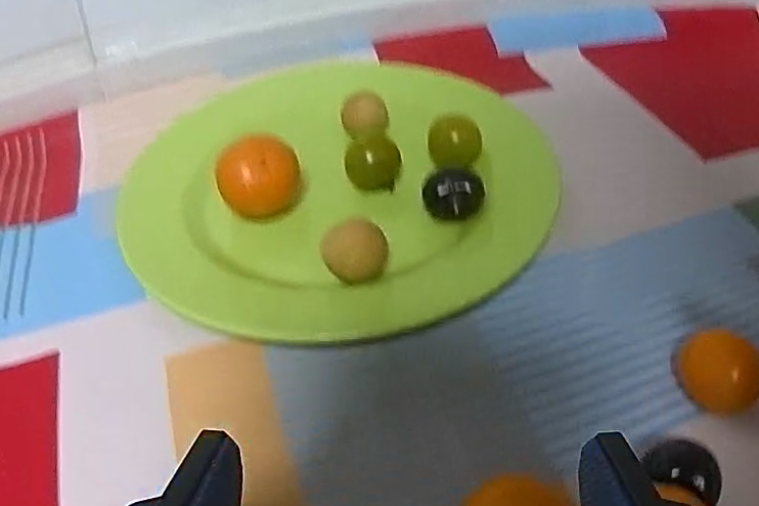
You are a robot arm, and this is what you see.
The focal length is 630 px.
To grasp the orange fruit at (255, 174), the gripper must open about 4.0cm.
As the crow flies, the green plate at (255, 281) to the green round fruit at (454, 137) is 12.3cm.
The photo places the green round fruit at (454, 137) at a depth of 30.9cm.
